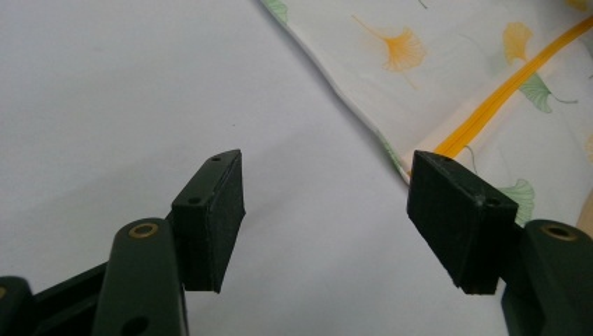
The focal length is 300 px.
lens-to-spot at pixel <81, 102> distance (centimetres):
15
the spot at pixel <326, 261> depth from viewpoint (centimetres):
15
Distance (the spot at pixel <81, 102>, the spot at pixel <320, 282>) (centimetres):
15
camera-to-spot at pixel <3, 184> distance (centimetres):
13
the spot at pixel <320, 282> z-depth (centimetres):
15
depth order the spot at pixel <228, 84> vs the spot at pixel <438, 161> - farther:
spot at pixel <228, 84>
Distance (the spot at pixel <3, 184>, the spot at pixel <326, 261>) (centimetres):
15
measured depth of the spot at pixel <374, 160> (centimetres):
18
